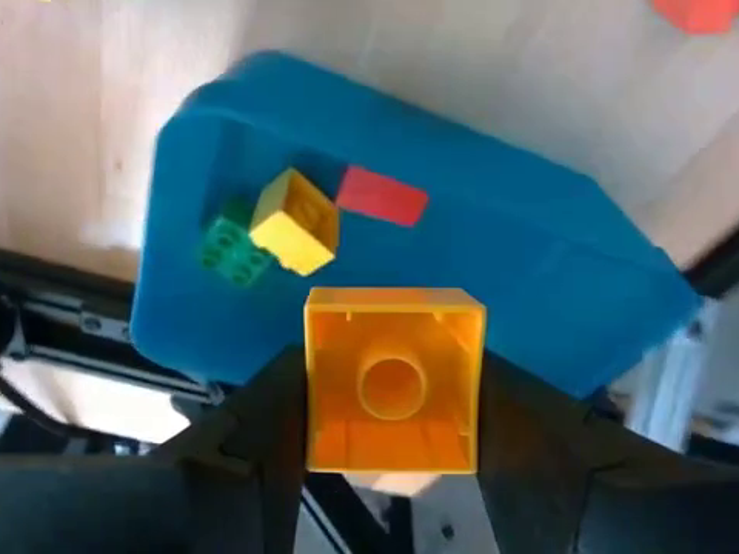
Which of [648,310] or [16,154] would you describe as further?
[16,154]

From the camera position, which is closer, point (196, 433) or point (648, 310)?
point (196, 433)

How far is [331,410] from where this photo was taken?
0.098 m

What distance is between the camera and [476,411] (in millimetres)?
92

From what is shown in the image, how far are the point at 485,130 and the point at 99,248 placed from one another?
0.653ft

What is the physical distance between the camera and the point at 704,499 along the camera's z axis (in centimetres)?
4.5

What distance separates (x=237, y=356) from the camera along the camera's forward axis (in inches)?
8.88

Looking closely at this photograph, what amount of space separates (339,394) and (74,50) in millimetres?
174

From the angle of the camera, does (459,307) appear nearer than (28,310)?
Yes

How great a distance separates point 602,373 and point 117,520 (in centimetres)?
20.7

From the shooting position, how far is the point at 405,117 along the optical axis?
18.5 centimetres

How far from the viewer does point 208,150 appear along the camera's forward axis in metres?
0.204

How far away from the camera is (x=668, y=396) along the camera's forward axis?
26.6 centimetres

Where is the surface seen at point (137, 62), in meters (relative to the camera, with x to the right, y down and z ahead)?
(-0.089, -0.083, 0.184)

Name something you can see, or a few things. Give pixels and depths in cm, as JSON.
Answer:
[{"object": "yellow block", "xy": [296, 220], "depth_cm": 18.9}, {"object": "teal bin", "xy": [491, 200], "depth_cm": 16.0}, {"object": "orange-yellow block", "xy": [391, 377], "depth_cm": 9.9}]

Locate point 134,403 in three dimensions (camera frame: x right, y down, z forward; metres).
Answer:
(-0.176, 0.095, 0.356)

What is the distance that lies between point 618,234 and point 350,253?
4.59 inches

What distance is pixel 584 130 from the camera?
20.5 centimetres
